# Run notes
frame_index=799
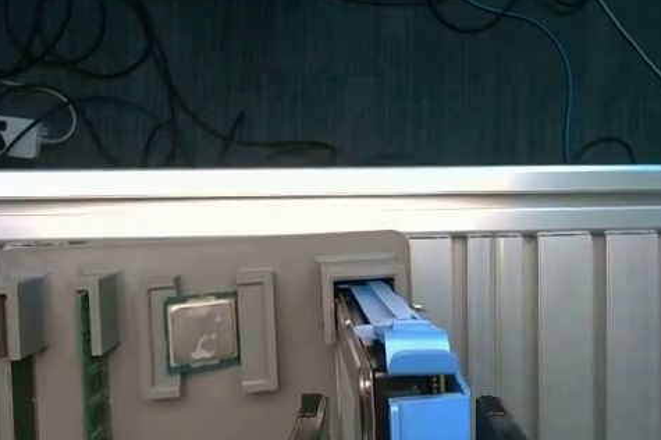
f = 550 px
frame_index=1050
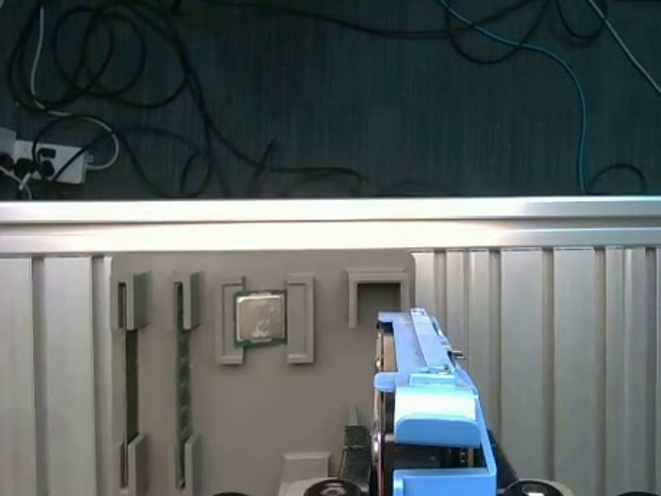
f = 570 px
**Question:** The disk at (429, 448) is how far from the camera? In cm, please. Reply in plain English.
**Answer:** The disk at (429, 448) sits 12.1 cm from the camera.

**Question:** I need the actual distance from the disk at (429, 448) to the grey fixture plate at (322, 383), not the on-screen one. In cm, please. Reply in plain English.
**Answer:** The estimated distance from the grey fixture plate at (322, 383) to the disk at (429, 448) is 28.5 cm.

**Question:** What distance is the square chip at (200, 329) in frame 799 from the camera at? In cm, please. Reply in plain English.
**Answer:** By my estimate, the square chip at (200, 329) in frame 799 is 26.9 cm from the camera.

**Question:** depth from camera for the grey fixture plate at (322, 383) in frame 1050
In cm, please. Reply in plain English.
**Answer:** Seen from the camera, the grey fixture plate at (322, 383) in frame 1050 lies at a depth of 39.5 cm.

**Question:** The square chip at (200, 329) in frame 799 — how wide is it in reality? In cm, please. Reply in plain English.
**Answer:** Width-wise, the square chip at (200, 329) in frame 799 comes in at 3.5 cm.

